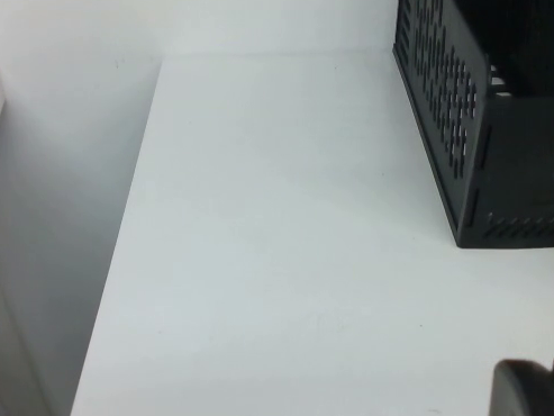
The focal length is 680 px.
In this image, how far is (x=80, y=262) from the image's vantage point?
72.9 cm

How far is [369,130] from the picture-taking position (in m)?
0.494

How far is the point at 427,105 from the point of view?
0.471m

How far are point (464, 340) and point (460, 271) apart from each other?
2.00 inches

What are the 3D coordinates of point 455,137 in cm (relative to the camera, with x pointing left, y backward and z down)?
(-10.4, -40.0, -4.1)

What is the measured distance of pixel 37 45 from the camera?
0.582 meters

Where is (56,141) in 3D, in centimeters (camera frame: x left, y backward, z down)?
(20.5, -63.7, -6.2)

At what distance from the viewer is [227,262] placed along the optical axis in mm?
382

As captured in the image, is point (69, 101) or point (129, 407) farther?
point (69, 101)

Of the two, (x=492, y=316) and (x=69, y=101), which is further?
(x=69, y=101)

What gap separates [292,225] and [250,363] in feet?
0.358

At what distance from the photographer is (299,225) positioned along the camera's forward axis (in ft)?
1.337

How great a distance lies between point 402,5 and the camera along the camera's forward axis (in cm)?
54.8

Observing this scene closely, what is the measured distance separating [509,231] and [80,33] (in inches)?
15.23

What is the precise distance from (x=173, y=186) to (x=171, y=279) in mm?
90

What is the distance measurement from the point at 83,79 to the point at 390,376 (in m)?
0.410

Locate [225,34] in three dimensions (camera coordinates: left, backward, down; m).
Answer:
(0.044, -0.583, -0.147)

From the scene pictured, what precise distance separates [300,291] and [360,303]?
1.27 inches

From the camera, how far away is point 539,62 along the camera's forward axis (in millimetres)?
507

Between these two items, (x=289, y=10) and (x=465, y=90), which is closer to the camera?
(x=465, y=90)

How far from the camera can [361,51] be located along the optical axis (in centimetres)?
59.4
